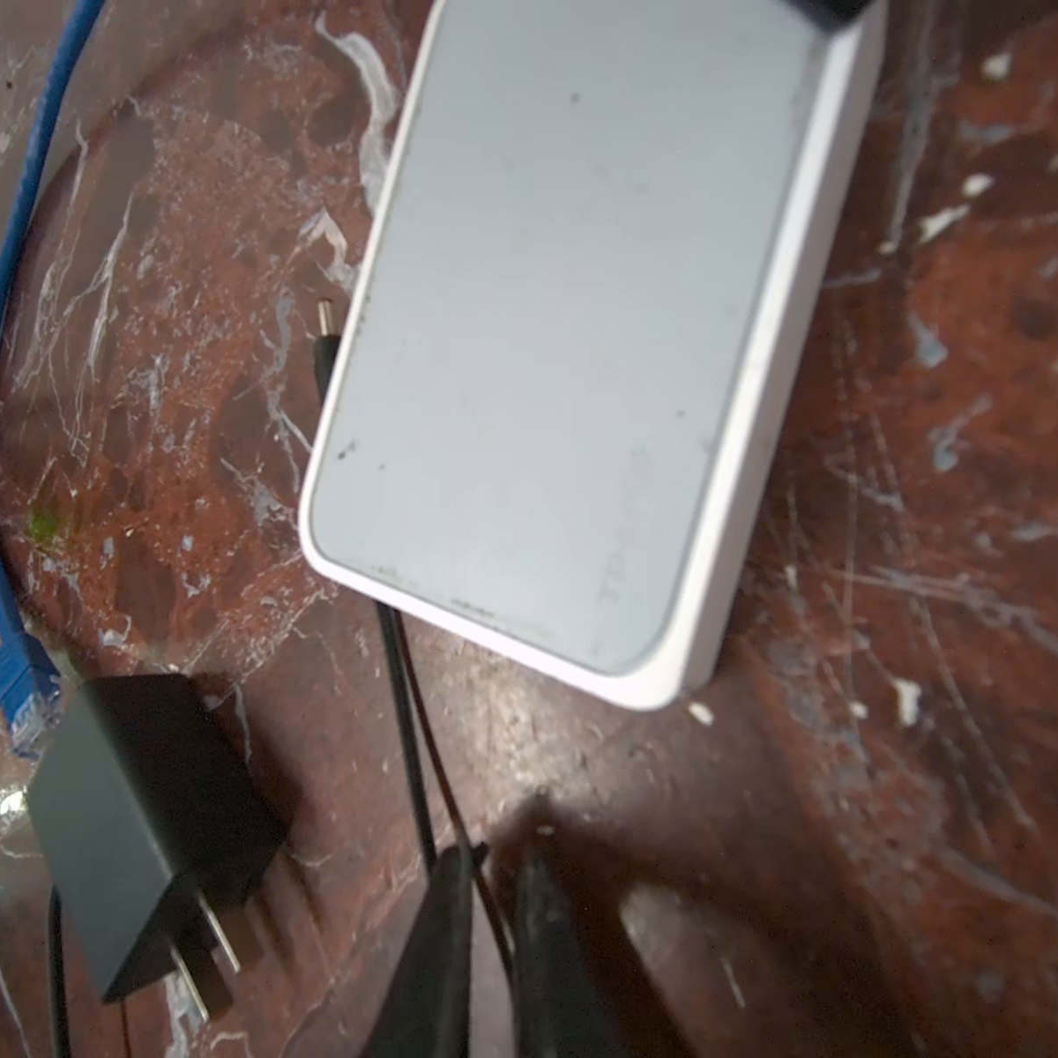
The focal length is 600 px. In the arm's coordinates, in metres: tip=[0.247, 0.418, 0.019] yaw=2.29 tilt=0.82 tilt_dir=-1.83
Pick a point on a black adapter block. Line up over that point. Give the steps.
Black adapter block: at (154, 825)
Going straight down, the gripper lands at: (504, 858)
Offset right in the image ≈ -0.060 m
Offset up in the image ≈ 0.003 m
Image right, in the arm's axes = (cos(yaw), sin(yaw)) = (cos(2.29), sin(2.29)) = (-0.659, 0.752)
Image up, in the arm's axes = (-sin(yaw), cos(yaw)) = (-0.752, -0.659)
Move = offset right · image right + offset up · image up = -0.060 · (-0.659, 0.752) + 0.003 · (-0.752, -0.659) = (0.037, -0.047) m
New position = tip + move = (0.247, 0.418) + (0.037, -0.047) = (0.284, 0.371) m
Distance to move = √(0.037² + (-0.047)²) = 0.060 m
Lined up before the move (within 0.02 m)? 0.060 ≥ 0.02, so no
